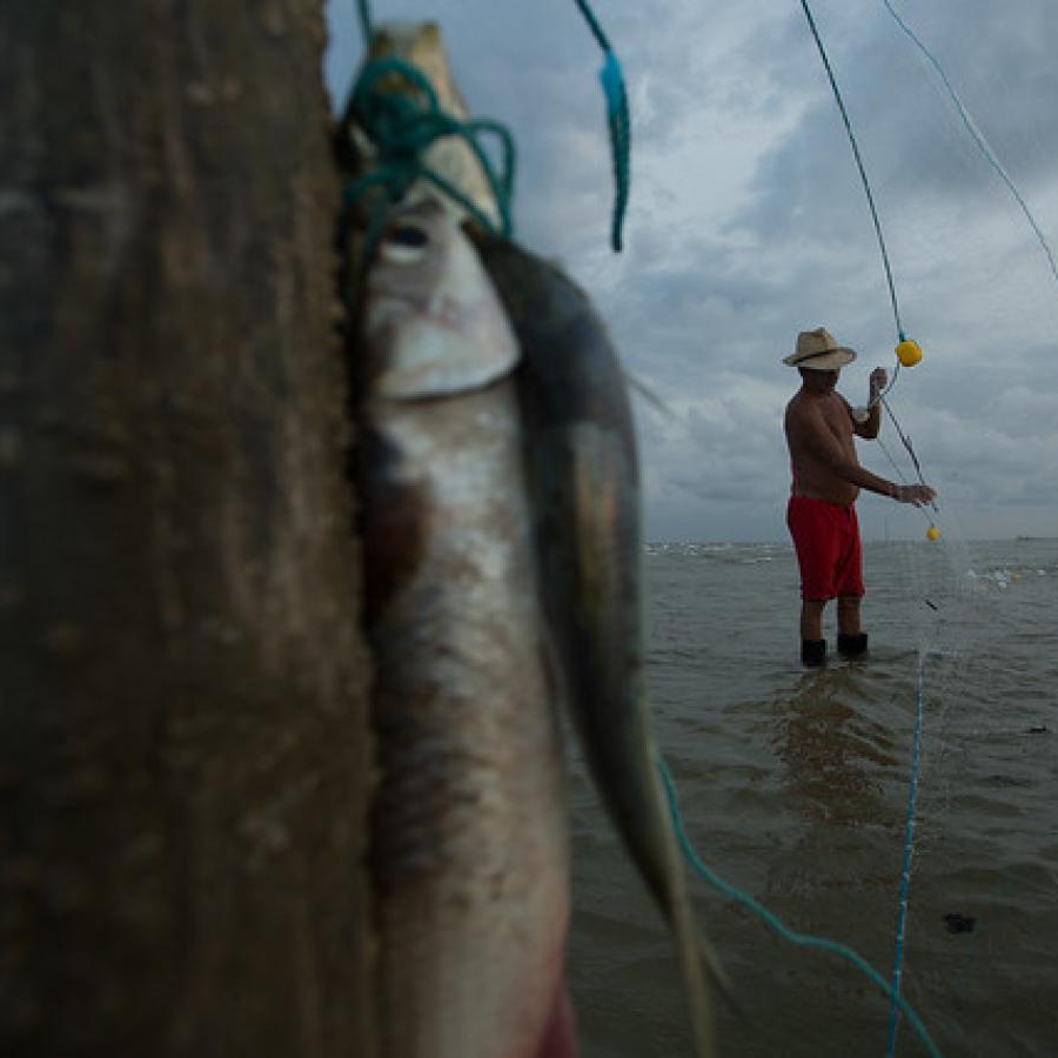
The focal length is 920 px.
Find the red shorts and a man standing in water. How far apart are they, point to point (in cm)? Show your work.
Red shorts: at (827, 548), depth ≈ 450.1 cm
Man standing in water: at (831, 491), depth ≈ 455.0 cm
Difference in the image plane ≈ 28.1 cm
Depth difference = 455.0 - 450.1 = 4.9 cm
Straight-line distance = √(difference in the image plane² + depth difference²) = √(28.1² + 4.9²) = 28.5 cm
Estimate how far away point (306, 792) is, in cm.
123.1
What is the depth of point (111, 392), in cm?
117.7
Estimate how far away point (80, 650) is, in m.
1.154
